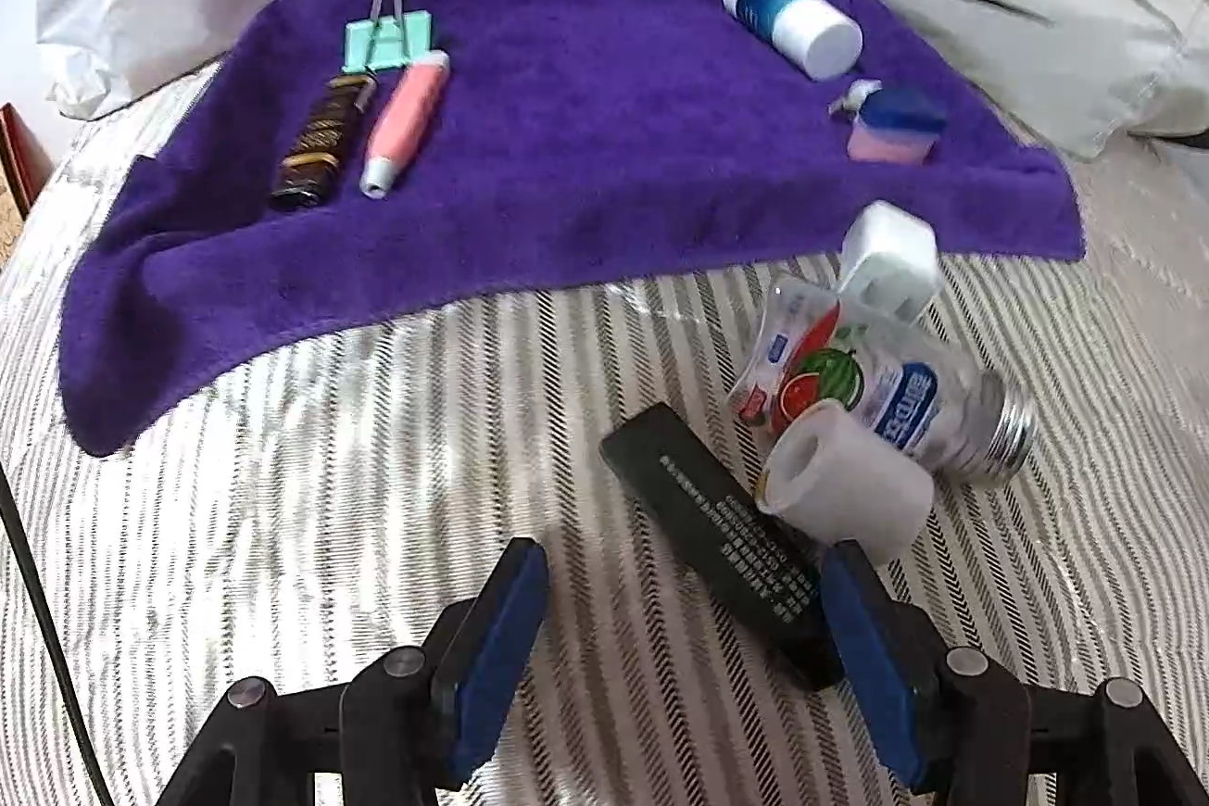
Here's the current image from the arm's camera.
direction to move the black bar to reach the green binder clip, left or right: left
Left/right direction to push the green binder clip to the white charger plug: right.
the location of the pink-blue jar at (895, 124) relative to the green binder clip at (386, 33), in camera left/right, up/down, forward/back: 21.1 cm to the right, 6.5 cm down and 1.1 cm back
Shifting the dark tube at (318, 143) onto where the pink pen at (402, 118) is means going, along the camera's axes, 3.2 cm to the right, 0.8 cm up and 0.9 cm forward.
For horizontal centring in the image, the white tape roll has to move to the left.
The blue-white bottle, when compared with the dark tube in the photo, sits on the right.
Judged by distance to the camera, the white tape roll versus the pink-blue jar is closer.
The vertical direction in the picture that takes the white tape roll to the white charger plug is up.
